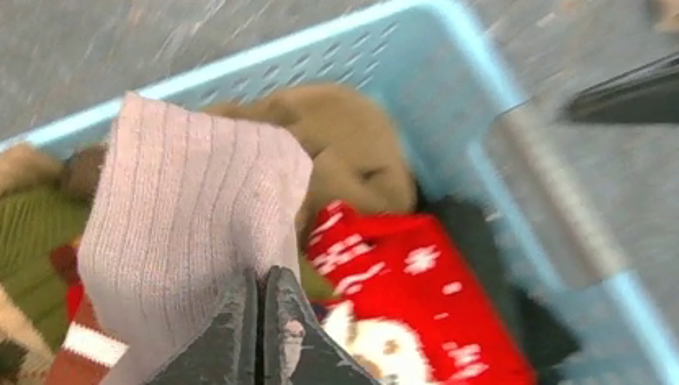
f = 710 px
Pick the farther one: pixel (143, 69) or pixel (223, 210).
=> pixel (143, 69)
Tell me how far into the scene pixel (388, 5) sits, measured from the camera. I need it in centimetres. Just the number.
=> 31.0
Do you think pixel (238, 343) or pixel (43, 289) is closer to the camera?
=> pixel (238, 343)
